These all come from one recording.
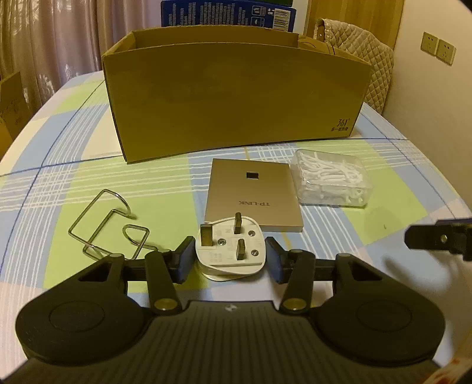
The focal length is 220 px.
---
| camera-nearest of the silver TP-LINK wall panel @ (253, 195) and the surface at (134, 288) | the surface at (134, 288) |
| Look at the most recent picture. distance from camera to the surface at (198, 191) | 21.7 centimetres |
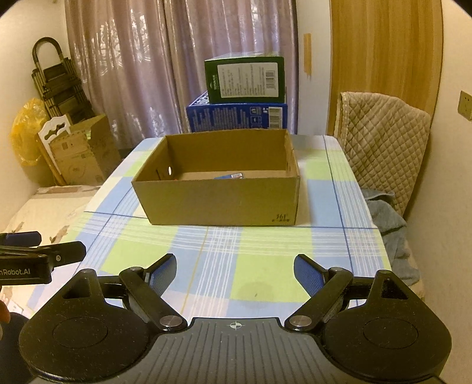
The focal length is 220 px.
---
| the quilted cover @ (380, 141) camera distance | 66.7 centimetres |
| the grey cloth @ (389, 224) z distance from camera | 66.3 centimetres |
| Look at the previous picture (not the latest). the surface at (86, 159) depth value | 24.0 centimetres |
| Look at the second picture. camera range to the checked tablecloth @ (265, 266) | 39.9 centimetres |
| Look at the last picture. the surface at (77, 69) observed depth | 136.5 centimetres |
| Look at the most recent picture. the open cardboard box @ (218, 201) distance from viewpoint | 43.1 centimetres |
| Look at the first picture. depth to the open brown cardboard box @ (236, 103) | 22.5 centimetres |
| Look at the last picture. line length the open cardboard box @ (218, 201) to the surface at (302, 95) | 109.2 centimetres |
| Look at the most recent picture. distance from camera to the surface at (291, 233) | 45.1 centimetres |
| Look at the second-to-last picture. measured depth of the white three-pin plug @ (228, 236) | 15.2 centimetres |
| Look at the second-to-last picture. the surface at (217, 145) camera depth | 26.0 centimetres |
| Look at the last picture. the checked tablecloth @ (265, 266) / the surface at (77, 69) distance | 227.0 centimetres |
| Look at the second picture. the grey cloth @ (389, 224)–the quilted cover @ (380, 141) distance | 30.4 centimetres |
